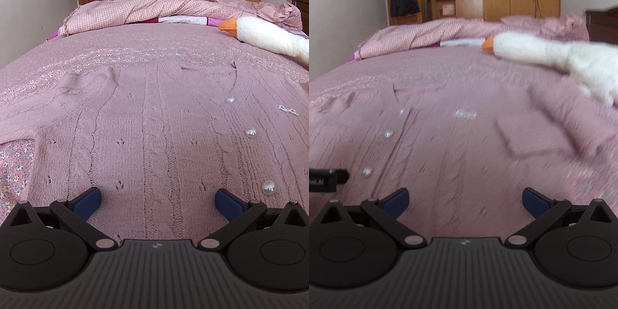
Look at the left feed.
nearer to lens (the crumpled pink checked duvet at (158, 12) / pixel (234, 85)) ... pixel (234, 85)
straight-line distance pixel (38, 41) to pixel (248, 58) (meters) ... 2.460
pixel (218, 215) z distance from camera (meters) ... 0.126
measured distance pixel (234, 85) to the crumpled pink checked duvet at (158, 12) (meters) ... 0.862
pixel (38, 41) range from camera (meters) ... 1.587
